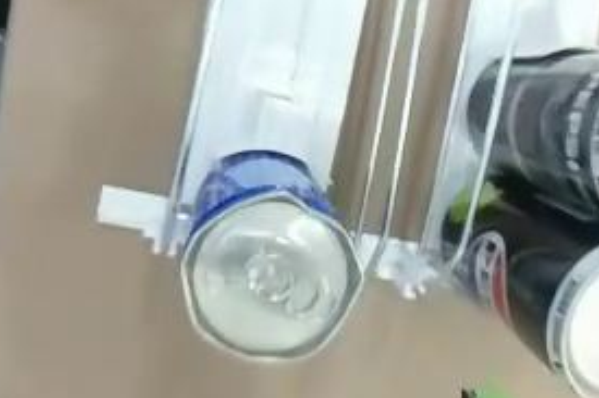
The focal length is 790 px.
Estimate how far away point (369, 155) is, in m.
0.36
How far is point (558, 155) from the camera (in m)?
0.25
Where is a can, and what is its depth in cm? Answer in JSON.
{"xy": [273, 266], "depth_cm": 22.4}
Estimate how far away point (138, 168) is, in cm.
36.2
